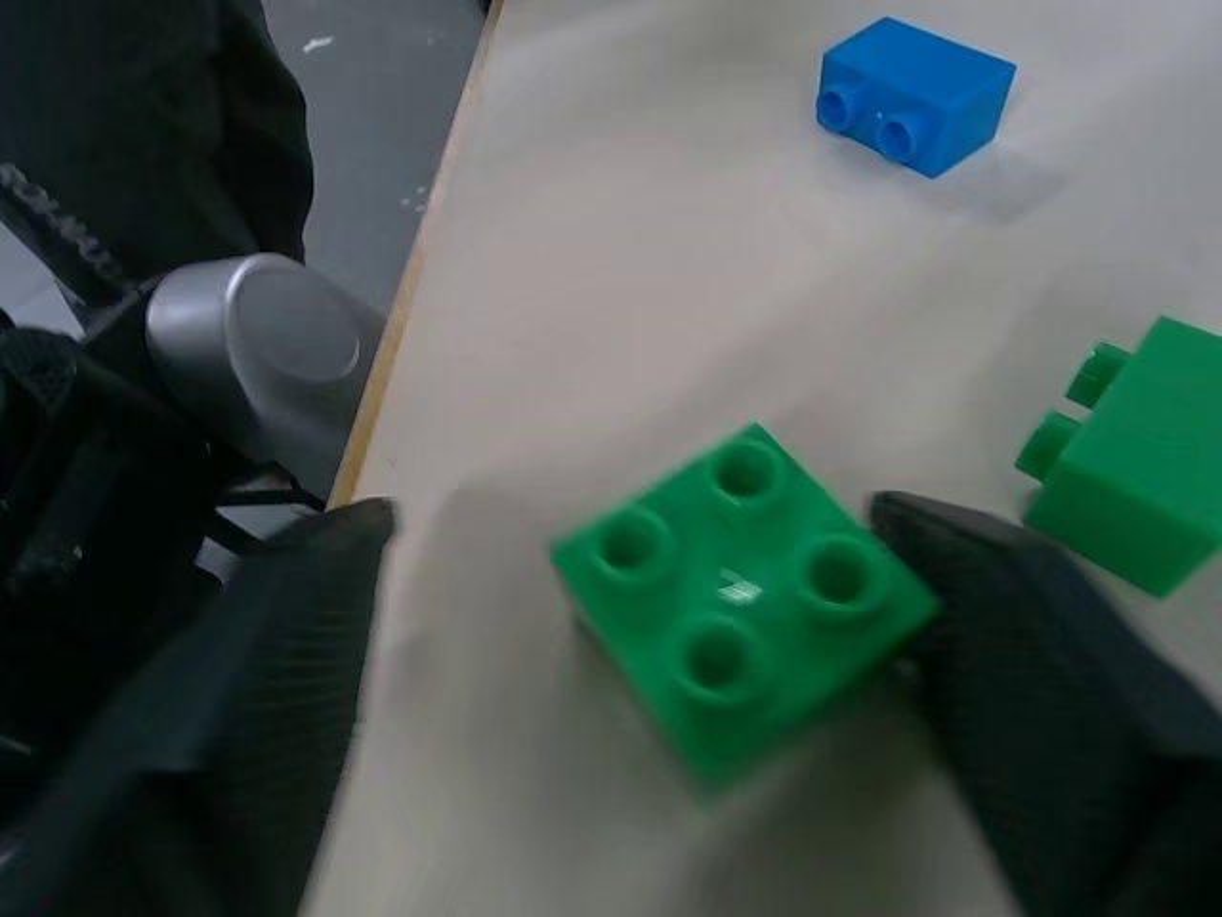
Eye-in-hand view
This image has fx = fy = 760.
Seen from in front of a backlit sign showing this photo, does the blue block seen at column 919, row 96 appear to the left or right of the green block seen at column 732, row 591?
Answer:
right
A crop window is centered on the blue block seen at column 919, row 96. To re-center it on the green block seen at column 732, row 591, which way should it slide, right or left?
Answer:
left
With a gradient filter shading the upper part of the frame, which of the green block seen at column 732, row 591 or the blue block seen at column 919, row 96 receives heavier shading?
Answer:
the blue block
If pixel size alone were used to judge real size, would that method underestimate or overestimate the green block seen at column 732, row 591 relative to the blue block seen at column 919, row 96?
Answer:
overestimate
